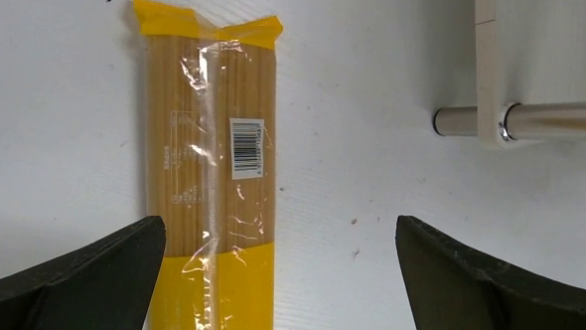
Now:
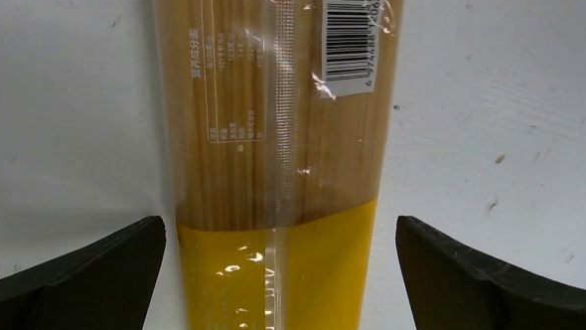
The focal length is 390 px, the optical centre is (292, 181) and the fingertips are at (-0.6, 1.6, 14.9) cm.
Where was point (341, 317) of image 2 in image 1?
[257, 327]
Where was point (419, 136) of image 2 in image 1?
[299, 206]
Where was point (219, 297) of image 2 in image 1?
[175, 304]
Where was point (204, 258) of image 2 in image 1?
[165, 276]
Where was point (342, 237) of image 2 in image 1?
[253, 264]
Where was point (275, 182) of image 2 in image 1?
[209, 225]
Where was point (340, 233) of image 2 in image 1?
[251, 261]
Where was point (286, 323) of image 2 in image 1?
[219, 324]
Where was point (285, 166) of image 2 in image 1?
[214, 216]
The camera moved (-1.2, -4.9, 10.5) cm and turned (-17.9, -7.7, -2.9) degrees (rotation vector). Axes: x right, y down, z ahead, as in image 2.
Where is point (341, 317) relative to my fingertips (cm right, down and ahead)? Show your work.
In image 1: (257, 327)
Lens distortion: small
With the camera's turn undone = (257, 327) rotated by (17.9, 7.7, 2.9) degrees = (307, 198)
Shift in y = 198 - 317 = -119 px
Pixels from centre = 198 - 181 = 17 px
Depth = (focal length * move down - pixels from centre * move ahead) / shift = (390 * (-4.9) - 17 * 10.5) / (-119) = (-1911 - 178.5) / (-119) = -2089.5 / (-119) = 17.6 cm
Right of the camera = (x - centre x) * depth / focal length = (341 - 292) * 17.6 / 390 = 2.2 cm
Down from the camera = (y - centre y) * depth / focal length = (317 - 181) * 17.6 / 390 = 6.1 cm
Offset = (right, down, depth) - fingertips = (2.2, 6.1, 17.6) - (-0.6, 1.6, 14.9) = (2.8, 4.5, 2.7) cm
Between the fingers? no
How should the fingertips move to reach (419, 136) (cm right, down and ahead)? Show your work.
In image 1: (299, 206)
Lens distortion: small
With the camera's turn undone = (299, 206) rotated by (17.9, 7.7, 2.9) degrees = (355, 83)
Shift in x = 355 - 419 = -64 px
Pixels from centre = 355 - 292 = 63 px
Depth = (focal length * move right - pixels from centre * move ahead) / shift = (390 * (-1.2) - 63 * 10.5) / (-64) = (-468 - 661.5) / (-64) = -1129.5 / (-64) = 17.6 cm
Right of the camera = (x - centre x) * depth / focal length = (419 - 292) * 17.6 / 390 = 5.7 cm
Down from the camera = (y - centre y) * depth / focal length = (136 - 181) * 17.6 / 390 = -2.0 cm
Offset = (right, down, depth) - fingertips = (5.7, -2.0, 17.6) - (-0.6, 1.6, 14.9) = (6.3, -3.6, 2.7) cm
Between the fingers? no
